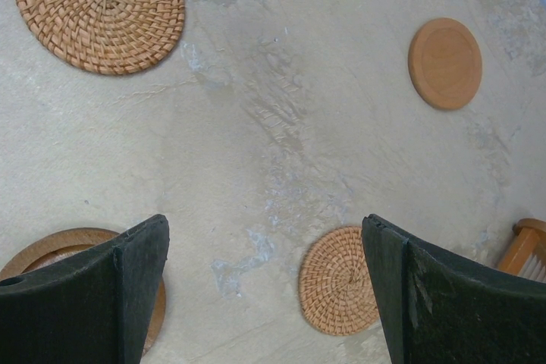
Quick one: fingertip distance to the woven coaster at <334, 283> (mm)? Just the number.
Answer:
167
Tell me the sideways offset of the ringed coaster at <62, 244> relative to the end effector. Measure in mm. Just the number. Positive means left.
Answer:
136
how far away is the ringed coaster at <62, 244> from the camera in this shot
Measure in mm. Just the number.
Answer:
218
